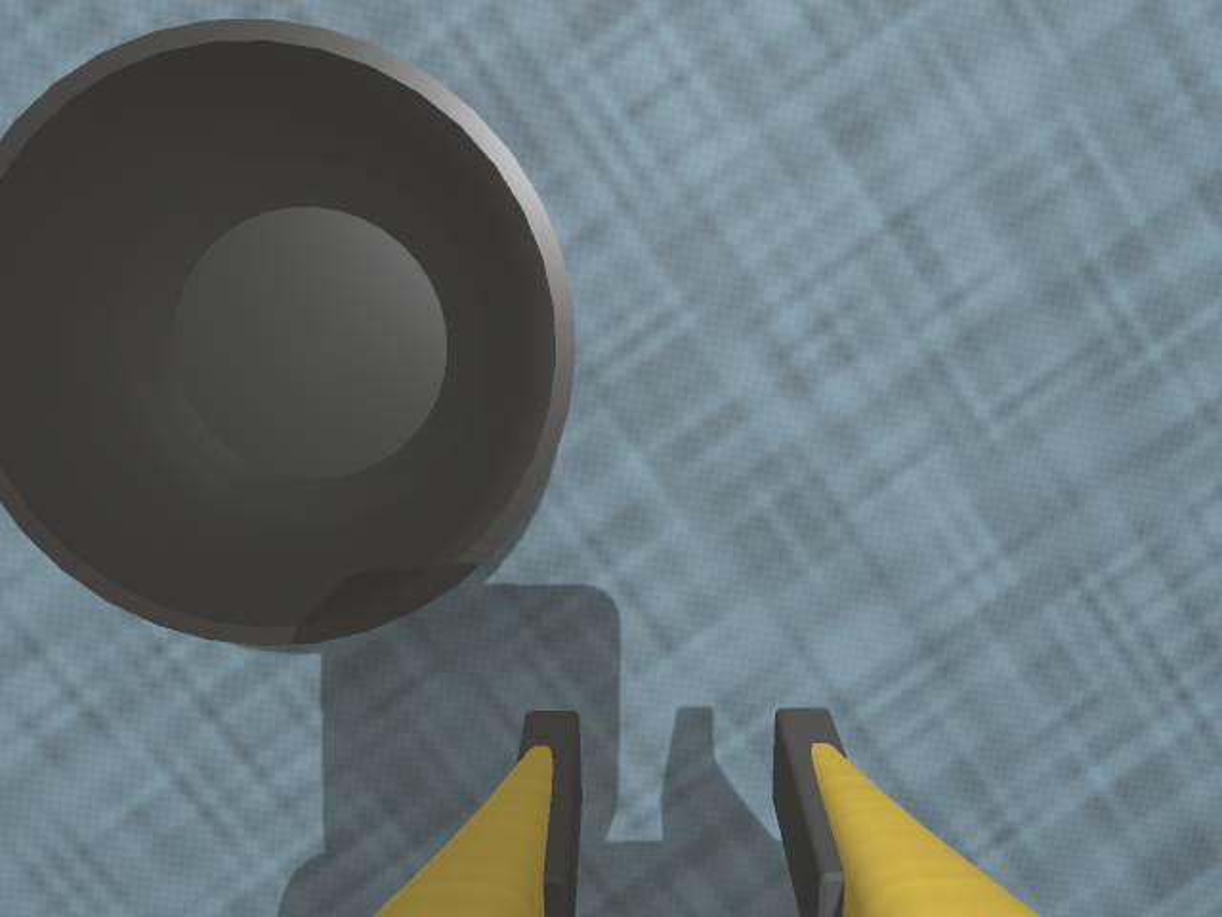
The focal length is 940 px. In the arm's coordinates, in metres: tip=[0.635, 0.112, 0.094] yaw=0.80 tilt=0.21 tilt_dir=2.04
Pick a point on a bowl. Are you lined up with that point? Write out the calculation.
Bowl: at (272, 333)
Spot straight below the gripper: (632, 603)
Offset right in the picture ~ -0.064 m
Offset up in the picture ~ 0.053 m
Picture right, in the arm's axes = (cos(yaw), sin(yaw)) = (cos(0.80), sin(0.80)) = (0.697, 0.717)
Picture up, in the arm's axes = (-sin(yaw), cos(yaw)) = (-0.717, 0.697)
Move = offset right * picture right + offset up * picture up = -0.064 * (0.697, 0.717) + 0.053 * (-0.717, 0.697) = (-0.083, -0.009) m
Target = tip + move = (0.635, 0.112) + (-0.083, -0.009) = (0.552, 0.103) m
Distance to move = sqrt((-0.083)**2 + (-0.009)**2) = 0.083 m
Lined up (within 0.02 m)? 0.083 >= 0.02, so no
